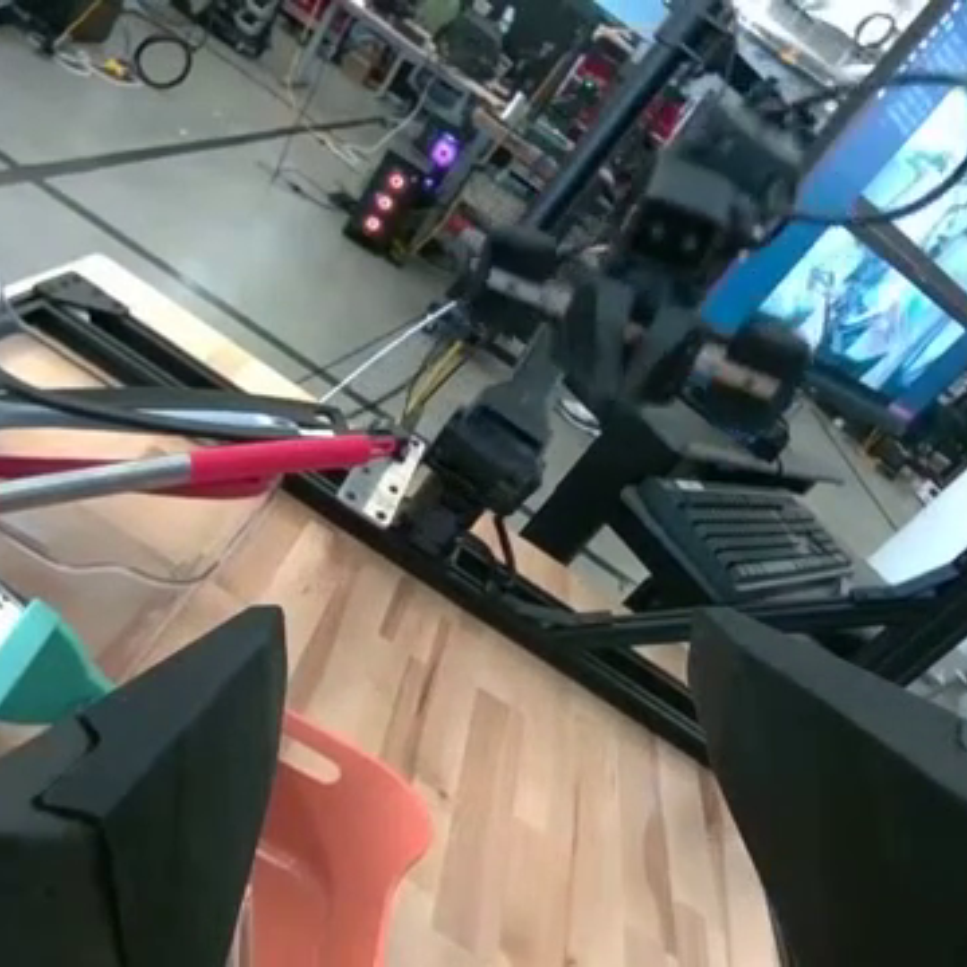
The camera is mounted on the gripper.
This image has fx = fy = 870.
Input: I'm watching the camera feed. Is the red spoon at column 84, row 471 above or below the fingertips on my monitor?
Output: above
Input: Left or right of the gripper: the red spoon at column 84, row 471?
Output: left
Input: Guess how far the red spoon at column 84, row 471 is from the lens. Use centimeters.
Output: 46.3
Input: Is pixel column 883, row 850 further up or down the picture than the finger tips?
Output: down
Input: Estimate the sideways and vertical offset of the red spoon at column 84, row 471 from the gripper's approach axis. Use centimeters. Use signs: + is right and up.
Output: -18.6, -9.2
